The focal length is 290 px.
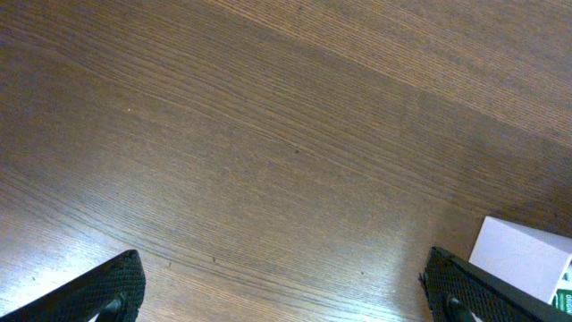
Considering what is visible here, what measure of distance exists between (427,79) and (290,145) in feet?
0.515

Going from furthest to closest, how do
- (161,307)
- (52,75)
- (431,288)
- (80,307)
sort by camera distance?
(161,307), (52,75), (431,288), (80,307)

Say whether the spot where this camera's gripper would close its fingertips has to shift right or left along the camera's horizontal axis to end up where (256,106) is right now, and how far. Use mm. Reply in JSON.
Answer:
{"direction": "left", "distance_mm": 30}

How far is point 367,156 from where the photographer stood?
1.007 ft

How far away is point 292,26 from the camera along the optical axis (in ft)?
0.952

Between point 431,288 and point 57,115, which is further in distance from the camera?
point 57,115

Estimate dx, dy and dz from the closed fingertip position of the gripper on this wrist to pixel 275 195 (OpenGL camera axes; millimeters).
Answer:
(-12, -2, -215)

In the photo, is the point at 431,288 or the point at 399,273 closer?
the point at 431,288

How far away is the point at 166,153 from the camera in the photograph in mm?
303

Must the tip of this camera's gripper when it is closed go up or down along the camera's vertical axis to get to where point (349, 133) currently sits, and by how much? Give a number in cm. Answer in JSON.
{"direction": "up", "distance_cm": 6.3}

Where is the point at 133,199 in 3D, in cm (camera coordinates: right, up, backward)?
(-16.5, -4.0, -30.9)

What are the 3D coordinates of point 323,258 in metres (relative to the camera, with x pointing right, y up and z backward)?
(0.040, -0.107, -0.320)

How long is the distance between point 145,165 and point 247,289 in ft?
0.572

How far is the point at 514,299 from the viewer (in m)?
0.062

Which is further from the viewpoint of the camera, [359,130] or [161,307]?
[161,307]

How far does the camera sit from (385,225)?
12.45 inches

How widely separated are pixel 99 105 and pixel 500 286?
0.346 meters

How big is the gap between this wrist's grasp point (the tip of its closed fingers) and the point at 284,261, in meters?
0.237

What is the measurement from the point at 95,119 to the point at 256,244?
0.701 feet

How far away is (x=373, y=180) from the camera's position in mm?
310

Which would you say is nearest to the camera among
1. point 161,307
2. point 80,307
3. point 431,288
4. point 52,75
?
point 80,307

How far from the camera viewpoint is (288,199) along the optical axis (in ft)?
1.021

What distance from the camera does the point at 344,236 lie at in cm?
31.7

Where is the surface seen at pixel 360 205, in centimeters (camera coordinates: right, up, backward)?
(7.9, -4.7, -31.3)

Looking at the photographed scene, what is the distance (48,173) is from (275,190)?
0.242 meters

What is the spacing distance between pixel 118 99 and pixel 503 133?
405 mm

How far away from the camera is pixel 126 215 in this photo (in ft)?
1.020
